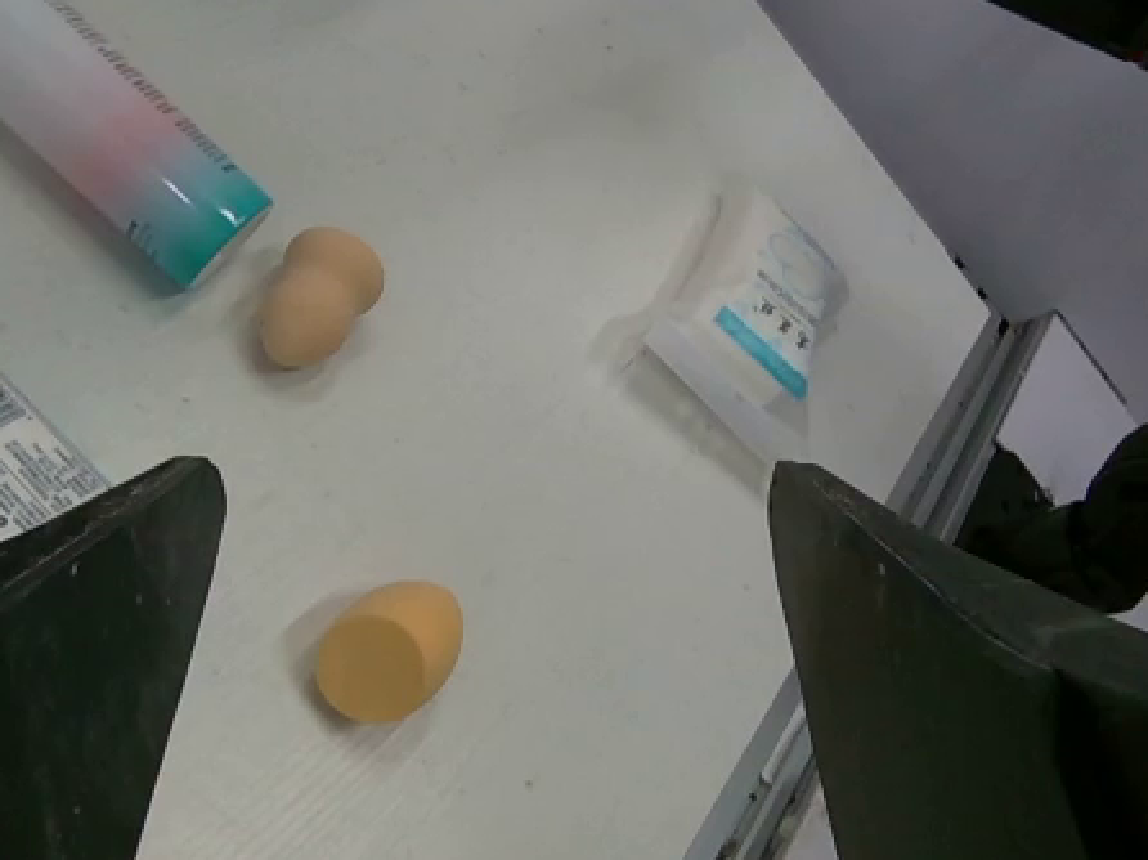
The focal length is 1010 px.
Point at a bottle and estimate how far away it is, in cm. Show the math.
Location: (70, 91)
Opposite edges: (6, 128), (97, 33)
Span in pixels = √((97 - 6)² + (128 - 33)²) = 132 px
Physical span ≈ 4.4 cm
Distance = focal length · physical span / span in pixels = 1010 · 4.4 / 132 = 33.7 cm
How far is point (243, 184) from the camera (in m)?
0.35
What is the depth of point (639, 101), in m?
0.59
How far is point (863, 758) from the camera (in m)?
0.11
